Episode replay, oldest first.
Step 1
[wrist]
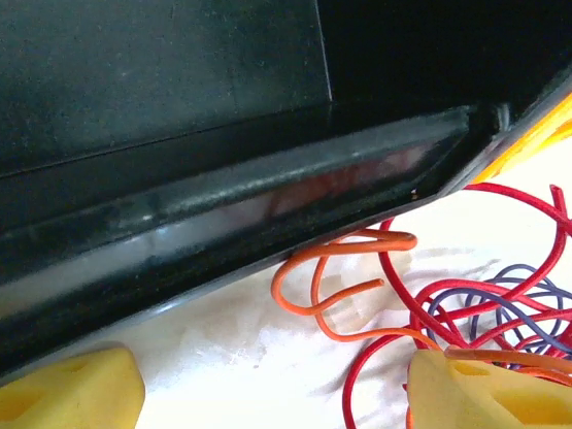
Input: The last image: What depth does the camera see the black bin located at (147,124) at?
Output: 9 cm
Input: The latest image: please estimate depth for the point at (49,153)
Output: 8 cm
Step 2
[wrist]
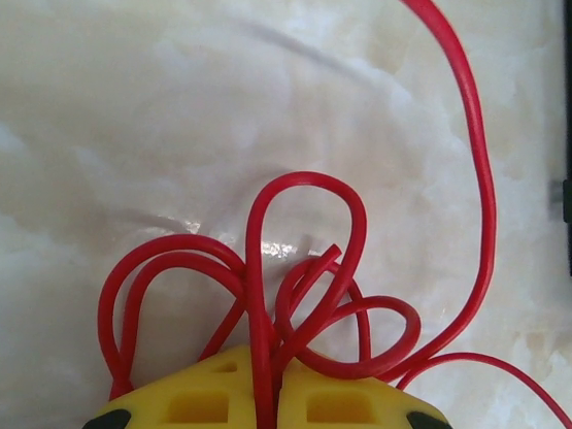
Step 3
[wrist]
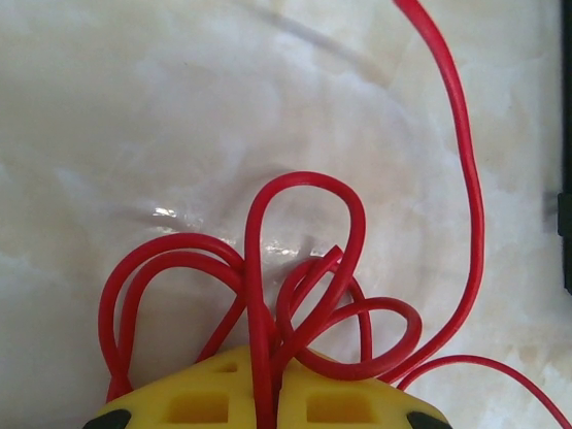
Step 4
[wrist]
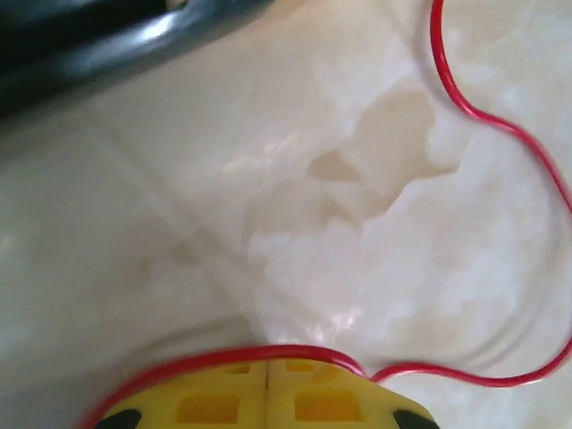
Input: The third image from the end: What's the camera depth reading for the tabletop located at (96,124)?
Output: 8 cm
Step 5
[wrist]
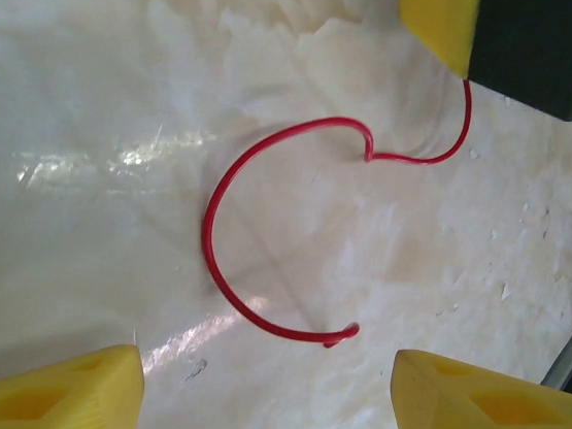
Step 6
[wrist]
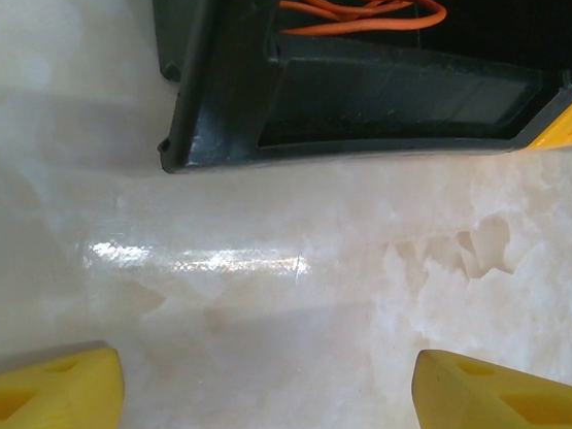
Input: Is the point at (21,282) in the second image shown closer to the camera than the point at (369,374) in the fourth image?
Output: yes
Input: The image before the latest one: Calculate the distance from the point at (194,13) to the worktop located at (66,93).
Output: 4 cm
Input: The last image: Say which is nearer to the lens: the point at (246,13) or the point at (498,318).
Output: the point at (246,13)
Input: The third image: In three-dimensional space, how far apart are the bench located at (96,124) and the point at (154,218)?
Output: 2 cm
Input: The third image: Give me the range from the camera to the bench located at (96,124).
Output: 7 cm
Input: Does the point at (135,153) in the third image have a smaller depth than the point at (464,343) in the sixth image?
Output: yes
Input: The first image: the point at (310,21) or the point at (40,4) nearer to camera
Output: the point at (40,4)
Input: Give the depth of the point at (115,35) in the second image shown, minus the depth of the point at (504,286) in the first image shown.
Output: -9 cm
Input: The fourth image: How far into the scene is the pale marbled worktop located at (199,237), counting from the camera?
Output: 8 cm
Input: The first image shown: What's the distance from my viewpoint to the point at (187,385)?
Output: 10 cm
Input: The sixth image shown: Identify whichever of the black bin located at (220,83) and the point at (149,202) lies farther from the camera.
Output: the point at (149,202)
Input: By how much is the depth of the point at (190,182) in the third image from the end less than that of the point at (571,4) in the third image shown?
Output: 5 cm
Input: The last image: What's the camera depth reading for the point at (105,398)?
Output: 8 cm
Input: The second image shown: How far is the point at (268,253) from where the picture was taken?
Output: 9 cm
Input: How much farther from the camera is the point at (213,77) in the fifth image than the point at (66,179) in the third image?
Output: 4 cm
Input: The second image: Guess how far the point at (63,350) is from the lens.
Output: 8 cm
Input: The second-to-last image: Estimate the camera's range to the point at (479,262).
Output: 23 cm
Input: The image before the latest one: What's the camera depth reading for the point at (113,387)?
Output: 8 cm
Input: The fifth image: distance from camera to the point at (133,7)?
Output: 10 cm
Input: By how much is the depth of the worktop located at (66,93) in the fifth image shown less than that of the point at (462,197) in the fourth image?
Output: 3 cm
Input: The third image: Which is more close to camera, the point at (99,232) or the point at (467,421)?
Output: the point at (99,232)
